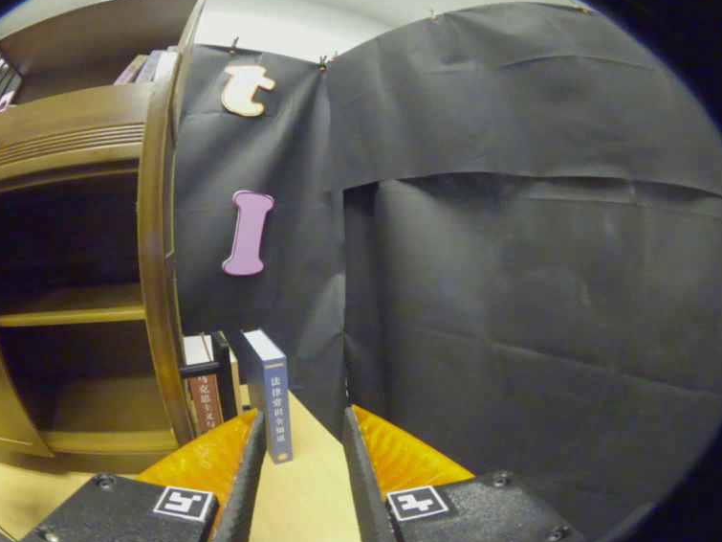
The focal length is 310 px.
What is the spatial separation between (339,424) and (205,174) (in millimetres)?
1351

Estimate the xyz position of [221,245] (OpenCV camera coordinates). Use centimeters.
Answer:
(-48.0, -10.7, 98.3)

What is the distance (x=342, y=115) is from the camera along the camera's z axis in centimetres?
105.0

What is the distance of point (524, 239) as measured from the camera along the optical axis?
0.563 m

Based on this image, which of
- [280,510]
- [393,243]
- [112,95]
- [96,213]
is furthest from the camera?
[393,243]

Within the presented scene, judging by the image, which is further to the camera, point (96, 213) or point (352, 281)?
point (352, 281)

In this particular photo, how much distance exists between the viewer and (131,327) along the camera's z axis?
0.572 metres

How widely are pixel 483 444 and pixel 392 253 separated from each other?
2.047 feet

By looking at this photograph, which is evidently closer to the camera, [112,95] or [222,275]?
[112,95]

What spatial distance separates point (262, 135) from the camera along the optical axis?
101.5 centimetres

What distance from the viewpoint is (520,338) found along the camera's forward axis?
1.880 feet

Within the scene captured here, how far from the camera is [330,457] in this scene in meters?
0.571

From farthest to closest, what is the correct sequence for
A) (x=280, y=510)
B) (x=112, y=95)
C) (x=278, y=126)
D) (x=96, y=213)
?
(x=278, y=126) → (x=96, y=213) → (x=280, y=510) → (x=112, y=95)

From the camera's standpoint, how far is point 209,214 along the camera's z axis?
36.98 inches

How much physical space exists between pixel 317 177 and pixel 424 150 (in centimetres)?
57.1

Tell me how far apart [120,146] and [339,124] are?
0.951 meters

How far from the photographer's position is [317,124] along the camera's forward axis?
1158 mm

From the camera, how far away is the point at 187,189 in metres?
0.878

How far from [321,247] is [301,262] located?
10.9cm

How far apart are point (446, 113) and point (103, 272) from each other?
907mm

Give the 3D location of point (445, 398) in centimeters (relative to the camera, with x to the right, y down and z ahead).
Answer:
(23.1, 36.3, 71.1)

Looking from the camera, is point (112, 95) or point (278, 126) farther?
point (278, 126)

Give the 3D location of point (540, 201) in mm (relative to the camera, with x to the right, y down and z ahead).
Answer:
(365, -159, 525)
